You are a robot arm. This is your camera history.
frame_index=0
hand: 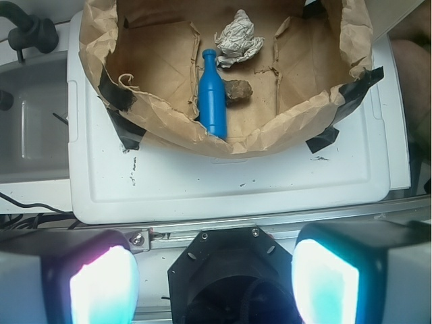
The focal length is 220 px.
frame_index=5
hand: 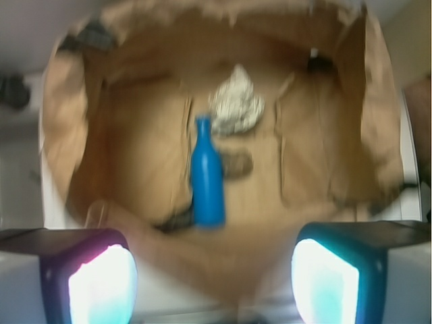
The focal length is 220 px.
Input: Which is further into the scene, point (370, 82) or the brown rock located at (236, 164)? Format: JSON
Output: {"estimate": "brown rock located at (236, 164)"}
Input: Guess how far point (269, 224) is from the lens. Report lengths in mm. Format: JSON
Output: {"estimate_mm": 228}
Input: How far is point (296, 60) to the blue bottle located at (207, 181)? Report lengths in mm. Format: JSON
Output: {"estimate_mm": 161}
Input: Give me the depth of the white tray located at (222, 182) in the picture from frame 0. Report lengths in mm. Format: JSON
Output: {"estimate_mm": 280}
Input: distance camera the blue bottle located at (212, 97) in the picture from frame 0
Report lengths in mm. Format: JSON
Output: {"estimate_mm": 256}
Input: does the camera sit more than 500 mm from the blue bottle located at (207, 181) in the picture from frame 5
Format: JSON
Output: {"estimate": false}
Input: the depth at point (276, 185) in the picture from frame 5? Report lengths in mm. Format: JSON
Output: {"estimate_mm": 243}
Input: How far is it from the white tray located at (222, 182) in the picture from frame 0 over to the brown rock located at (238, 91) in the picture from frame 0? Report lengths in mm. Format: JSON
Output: {"estimate_mm": 111}
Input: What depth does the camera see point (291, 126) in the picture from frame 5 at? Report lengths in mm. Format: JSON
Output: {"estimate_mm": 241}
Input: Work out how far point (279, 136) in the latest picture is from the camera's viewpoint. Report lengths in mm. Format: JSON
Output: {"estimate_mm": 244}
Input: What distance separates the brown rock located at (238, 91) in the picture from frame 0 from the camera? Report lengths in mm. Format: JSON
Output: {"estimate_mm": 257}
